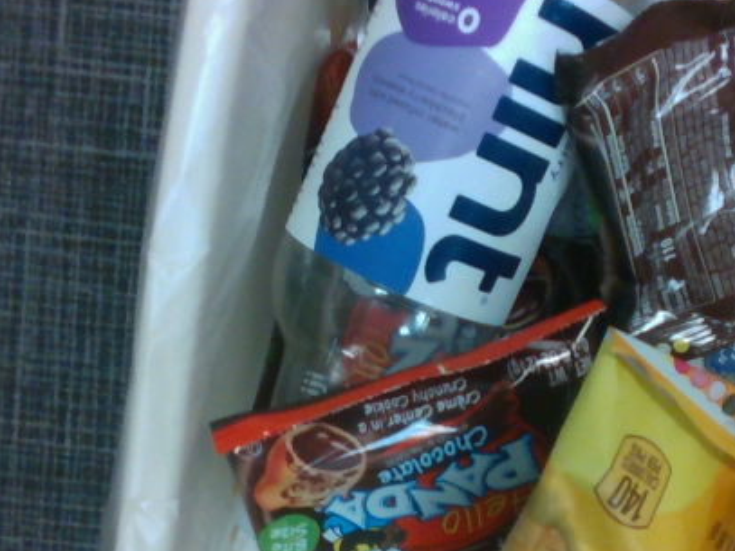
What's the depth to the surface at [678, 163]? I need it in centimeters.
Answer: Approx. 22.8 centimeters.
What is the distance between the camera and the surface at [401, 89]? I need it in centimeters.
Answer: Approx. 23.4 centimeters.
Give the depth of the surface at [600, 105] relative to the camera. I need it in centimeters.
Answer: Approx. 22.9 centimeters.
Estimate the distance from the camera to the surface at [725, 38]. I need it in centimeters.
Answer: Approx. 22.2 centimeters.
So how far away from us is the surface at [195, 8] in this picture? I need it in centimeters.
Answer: Approx. 20.5 centimeters.
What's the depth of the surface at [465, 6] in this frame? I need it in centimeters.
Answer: Approx. 22.9 centimeters.
